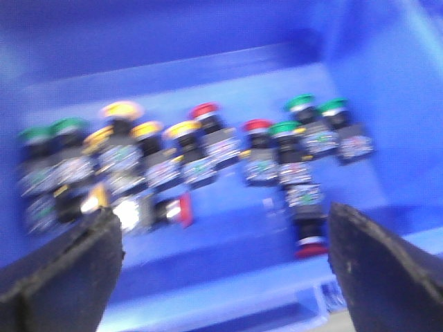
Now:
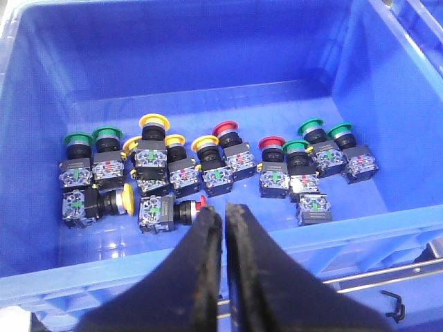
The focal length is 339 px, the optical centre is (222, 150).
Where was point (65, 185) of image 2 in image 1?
[26, 190]
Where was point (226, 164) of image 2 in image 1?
[208, 154]
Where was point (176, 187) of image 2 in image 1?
[153, 184]
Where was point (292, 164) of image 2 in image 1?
[280, 150]
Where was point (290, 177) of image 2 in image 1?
[278, 166]
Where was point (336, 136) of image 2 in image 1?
[329, 113]
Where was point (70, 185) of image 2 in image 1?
[32, 190]
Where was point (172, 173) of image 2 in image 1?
[149, 168]
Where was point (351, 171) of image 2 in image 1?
[345, 155]
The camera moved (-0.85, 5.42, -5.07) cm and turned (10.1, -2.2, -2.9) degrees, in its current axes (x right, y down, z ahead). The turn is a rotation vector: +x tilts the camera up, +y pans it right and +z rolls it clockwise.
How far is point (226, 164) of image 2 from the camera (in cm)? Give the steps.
Same point in image 1: (208, 154)
Lens distortion: small
Without the rotation = (208, 154) rotated by (-10.1, 2.2, 2.9) degrees = (219, 214)
Shift in y = 214 − 164 = 50 px
Pixels from centre = 214 − 150 = 64 px
Depth = (focal length × move down − pixels from centre × move ahead) ÷ shift = (339 × 5.42 − 64 × (-5.07)) ÷ 50 = (1837.38 − (-324.48)) ÷ 50 = 2161.86 ÷ 50 = 43.2 cm
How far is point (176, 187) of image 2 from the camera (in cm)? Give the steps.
Same point in image 1: (153, 184)
Lens distortion: small
Without the rotation = (153, 184) rotated by (-10.1, 2.2, 2.9) degrees = (161, 242)
Shift in y = 242 − 187 = 55 px
Pixels from centre = 242 − 150 = 92 px
Depth = (focal length × move down − pixels from centre × move ahead) ÷ shift = (339 × 5.42 − 92 × (-5.07)) ÷ 55 = (1837.38 − (-466.44)) ÷ 55 = 2303.82 ÷ 55 = 41.9 cm
